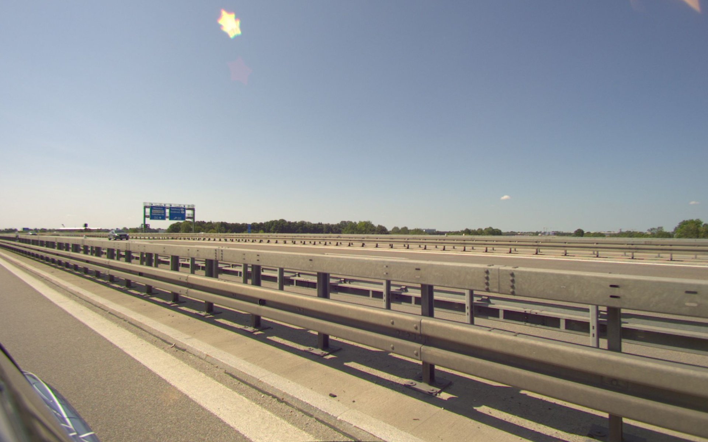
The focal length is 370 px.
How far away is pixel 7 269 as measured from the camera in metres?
14.0

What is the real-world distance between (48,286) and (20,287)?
80cm

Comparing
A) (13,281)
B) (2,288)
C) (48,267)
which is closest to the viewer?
(2,288)

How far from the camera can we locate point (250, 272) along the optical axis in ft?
26.8

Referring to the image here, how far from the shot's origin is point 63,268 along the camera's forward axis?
42.2 feet

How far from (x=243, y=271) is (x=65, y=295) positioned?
392 centimetres

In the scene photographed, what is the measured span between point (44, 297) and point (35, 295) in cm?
49

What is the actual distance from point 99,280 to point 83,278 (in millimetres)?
951

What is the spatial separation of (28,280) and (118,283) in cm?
362

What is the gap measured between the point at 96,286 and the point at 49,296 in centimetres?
99

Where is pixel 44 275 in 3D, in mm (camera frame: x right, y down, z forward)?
(-9326, 1656, 11285)

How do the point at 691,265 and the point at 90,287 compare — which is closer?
the point at 90,287

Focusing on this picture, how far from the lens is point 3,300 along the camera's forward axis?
7.60 metres

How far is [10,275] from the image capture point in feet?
39.0

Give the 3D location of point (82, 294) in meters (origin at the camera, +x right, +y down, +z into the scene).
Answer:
(-5.56, 1.53, 7.70)

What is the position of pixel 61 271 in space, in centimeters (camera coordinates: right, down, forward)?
(-956, 167, 1226)

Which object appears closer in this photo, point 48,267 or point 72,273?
point 72,273

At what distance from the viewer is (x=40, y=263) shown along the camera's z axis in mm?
15328

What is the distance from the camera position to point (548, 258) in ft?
58.2

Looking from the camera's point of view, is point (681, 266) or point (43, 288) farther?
point (681, 266)

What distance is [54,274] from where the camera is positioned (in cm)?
1137

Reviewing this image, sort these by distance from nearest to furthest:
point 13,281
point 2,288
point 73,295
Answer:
point 73,295 < point 2,288 < point 13,281

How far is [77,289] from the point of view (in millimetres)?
8495
